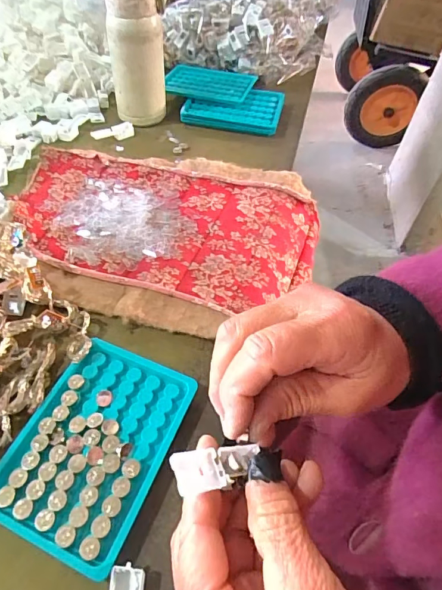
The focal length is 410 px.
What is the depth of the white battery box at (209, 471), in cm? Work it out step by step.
Edges: (171, 469), (260, 449)
True size ≈ 4.7 cm
Size in the image = √((260 − 171)² + (469 − 449)²) = 91 px
Distance from the camera = focal length × true size / size in the image = 410 × 4.7 / 91 = 21.2 cm
